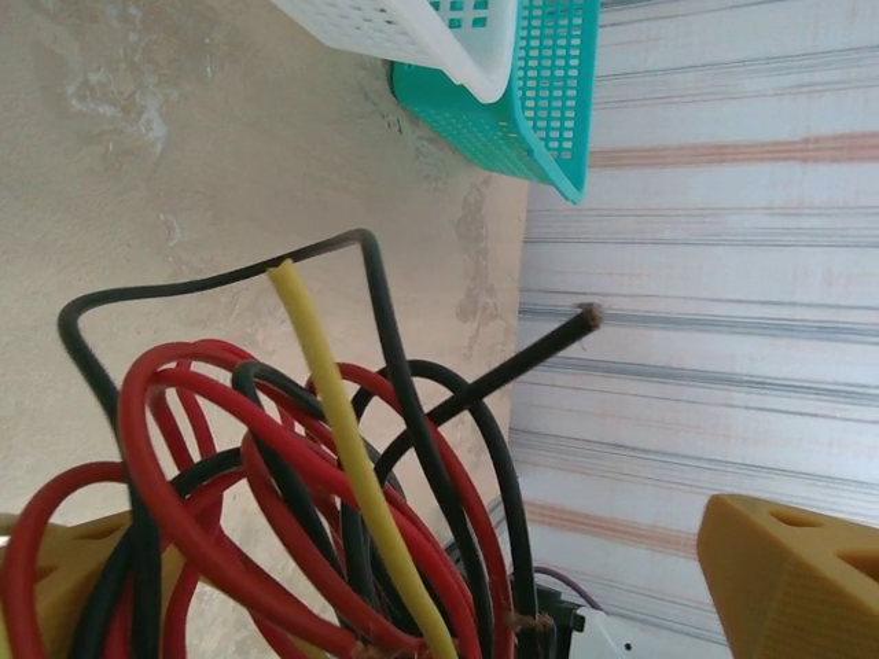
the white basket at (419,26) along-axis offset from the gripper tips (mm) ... 173
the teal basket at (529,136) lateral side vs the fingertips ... right
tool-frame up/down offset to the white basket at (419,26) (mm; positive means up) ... 86
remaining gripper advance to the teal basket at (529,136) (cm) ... 30.5
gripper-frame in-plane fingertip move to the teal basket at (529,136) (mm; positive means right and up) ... [60, 29]
